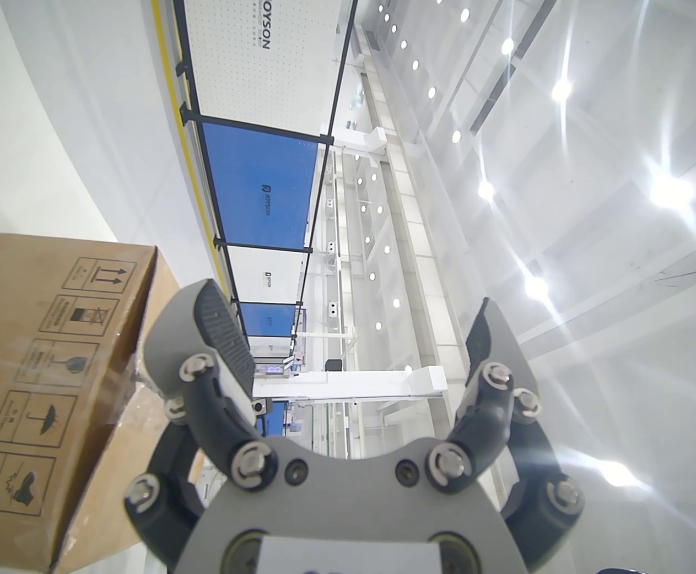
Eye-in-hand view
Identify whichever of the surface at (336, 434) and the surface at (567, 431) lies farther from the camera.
the surface at (336, 434)
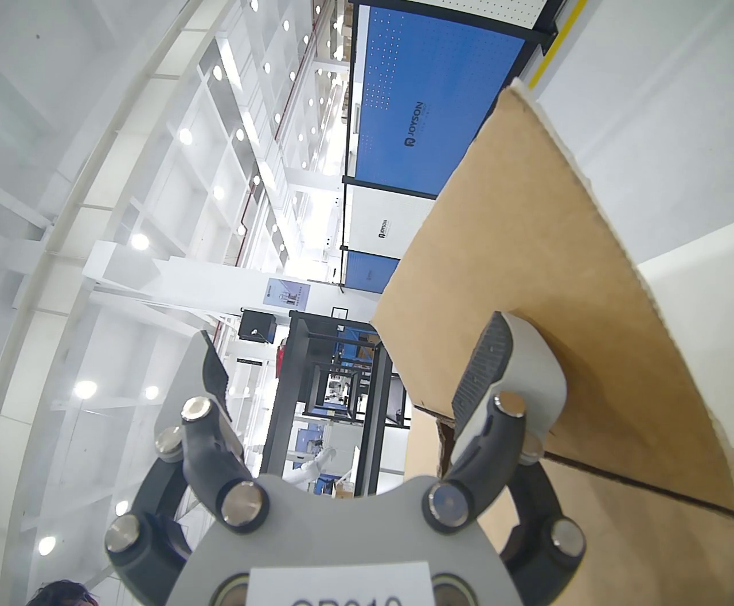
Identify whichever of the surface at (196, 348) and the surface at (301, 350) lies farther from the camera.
the surface at (301, 350)
